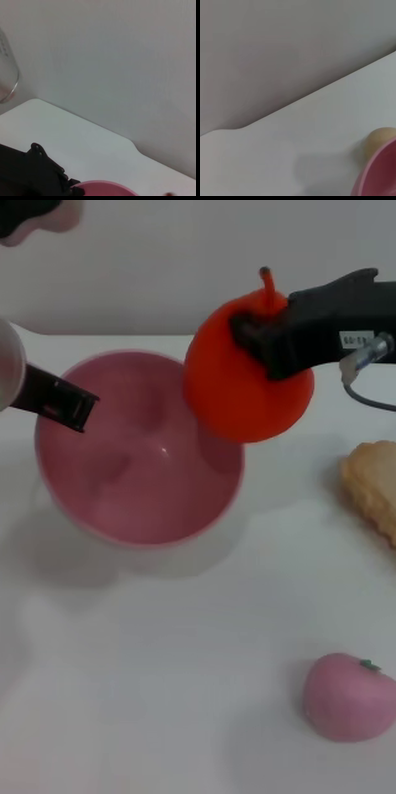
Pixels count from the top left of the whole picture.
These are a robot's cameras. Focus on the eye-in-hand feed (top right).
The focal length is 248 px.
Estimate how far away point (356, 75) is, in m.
0.44
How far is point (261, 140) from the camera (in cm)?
39.8
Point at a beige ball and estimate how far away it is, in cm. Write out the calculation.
Position in the image: (381, 138)
Edge pixels: (363, 152), (392, 127)
Size in pixels = √((392 - 363)² + (152 - 127)²) = 38 px
True size ≈ 4.9 cm
Depth = focal length × true size / size in pixels = 248 × 4.9 / 38 = 32.0 cm
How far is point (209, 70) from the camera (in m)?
0.34
